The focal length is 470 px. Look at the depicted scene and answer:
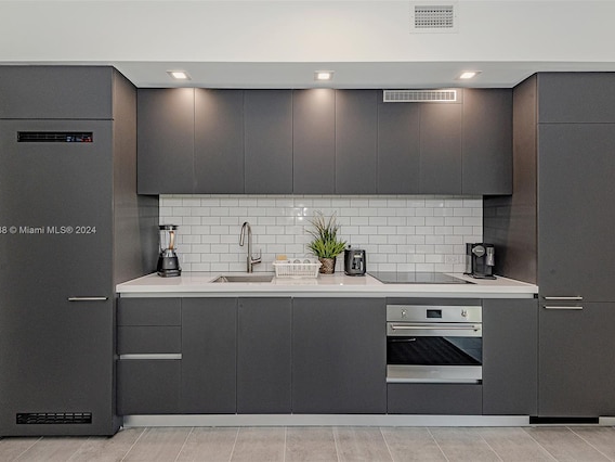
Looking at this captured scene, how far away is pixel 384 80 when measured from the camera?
10.6ft

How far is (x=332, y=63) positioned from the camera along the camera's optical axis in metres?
2.89

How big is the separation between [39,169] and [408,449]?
2.80 meters

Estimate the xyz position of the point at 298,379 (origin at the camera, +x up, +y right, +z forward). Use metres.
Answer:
(-0.95, -0.06, 3.02)

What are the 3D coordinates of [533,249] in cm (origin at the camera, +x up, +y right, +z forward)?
(-12, 147, 307)

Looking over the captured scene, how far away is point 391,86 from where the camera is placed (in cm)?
333

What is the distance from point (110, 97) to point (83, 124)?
0.78 feet

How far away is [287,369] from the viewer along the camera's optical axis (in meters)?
3.01

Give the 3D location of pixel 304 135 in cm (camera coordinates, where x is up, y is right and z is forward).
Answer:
(69, -2, 336)

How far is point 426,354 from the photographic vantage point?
119 inches

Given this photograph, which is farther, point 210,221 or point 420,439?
point 210,221

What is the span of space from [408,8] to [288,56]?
0.80 meters

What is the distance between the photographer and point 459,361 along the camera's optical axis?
302cm

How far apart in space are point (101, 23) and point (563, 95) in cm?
295

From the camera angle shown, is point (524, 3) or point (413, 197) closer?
point (524, 3)

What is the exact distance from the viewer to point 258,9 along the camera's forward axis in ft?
9.41

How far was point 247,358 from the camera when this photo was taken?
301cm

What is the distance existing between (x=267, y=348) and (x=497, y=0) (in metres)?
2.59

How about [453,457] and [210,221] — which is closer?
[453,457]

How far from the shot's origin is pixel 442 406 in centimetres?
302

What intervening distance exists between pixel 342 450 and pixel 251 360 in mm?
770
